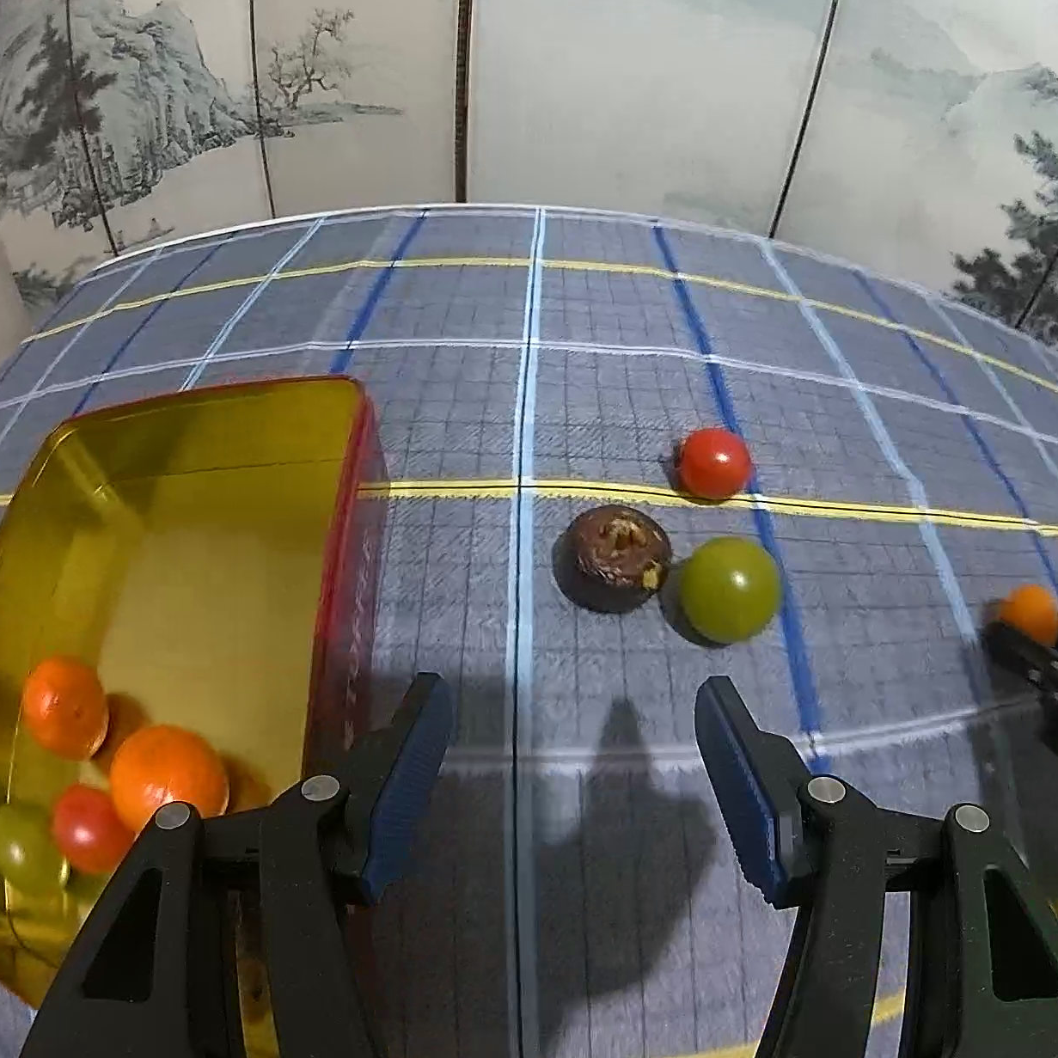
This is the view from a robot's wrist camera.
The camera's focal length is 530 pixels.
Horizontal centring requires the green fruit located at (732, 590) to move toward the left.
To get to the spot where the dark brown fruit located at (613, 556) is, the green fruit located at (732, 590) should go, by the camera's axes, 3.8 cm left, 1.1 cm up and 1.2 cm forward.
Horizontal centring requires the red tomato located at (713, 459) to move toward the left.
